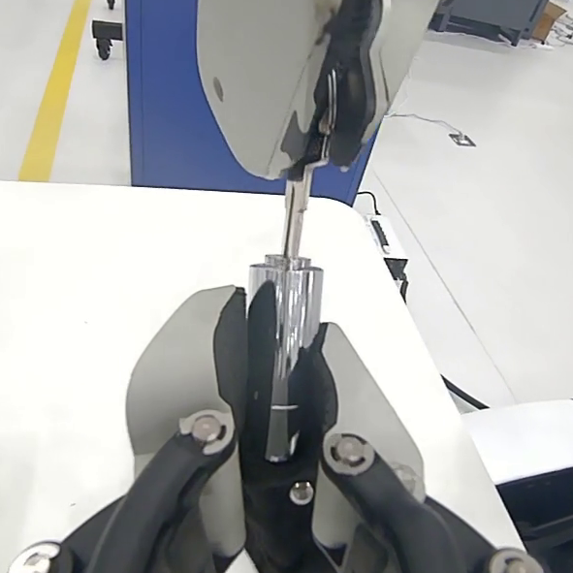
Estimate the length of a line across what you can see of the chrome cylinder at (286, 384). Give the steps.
True size: about 5.2 cm
Edge pixels: (286, 257), (286, 460)
Size in the image = 460 - 257 = 203 px
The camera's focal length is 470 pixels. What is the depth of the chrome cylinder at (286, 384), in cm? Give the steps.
Depth = focal length * true size / size in the image = 470 * 5.2 / 203 = 12.0 cm
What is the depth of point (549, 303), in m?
1.715
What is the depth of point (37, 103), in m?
1.921
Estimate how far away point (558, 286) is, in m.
1.803
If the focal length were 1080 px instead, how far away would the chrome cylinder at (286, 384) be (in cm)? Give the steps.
Depth = focal length * true size / size in the image = 1080 * 5.2 / 203 = 27.7 cm
